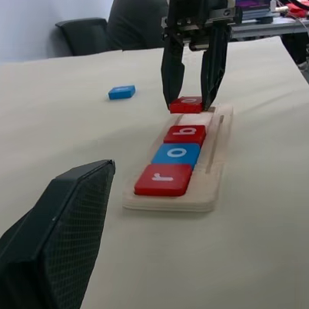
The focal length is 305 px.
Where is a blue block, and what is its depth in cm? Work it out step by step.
Pixel: (122, 91)
Endpoints: (107, 94), (135, 91)
Span in pixels = √((135 − 107)² + (94 − 91)²) = 28 px
True span ≈ 3.9 cm
Distance = focal length × true span / span in pixels = 305 × 3.9 / 28 = 42.5 cm
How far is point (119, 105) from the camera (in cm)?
40.7
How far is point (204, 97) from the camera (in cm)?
27.0
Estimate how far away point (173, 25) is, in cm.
26.5
